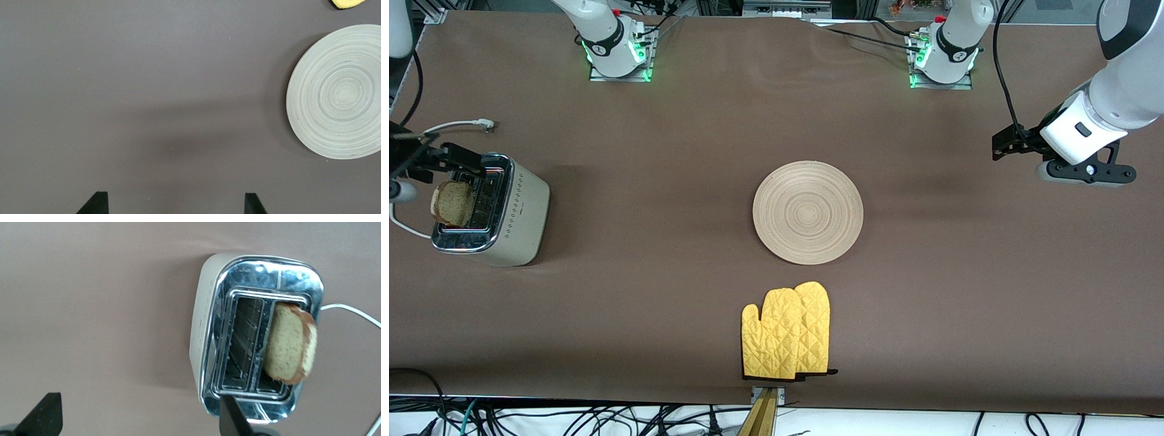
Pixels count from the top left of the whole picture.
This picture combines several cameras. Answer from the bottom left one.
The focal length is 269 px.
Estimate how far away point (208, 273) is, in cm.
44.3
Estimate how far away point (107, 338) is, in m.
0.568
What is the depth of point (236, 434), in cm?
11.7
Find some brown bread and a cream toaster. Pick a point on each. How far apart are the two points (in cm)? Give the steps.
Brown bread: at (291, 343), depth ≈ 35.0 cm
Cream toaster: at (209, 317), depth ≈ 37.8 cm
Difference across the image ≈ 10.8 cm
Depth difference = 37.8 - 35.0 = 2.8 cm
Straight-line distance = sqrt(difference across the image^2 + depth difference^2) = sqrt(10.8^2 + 2.8^2) = 11.2 cm
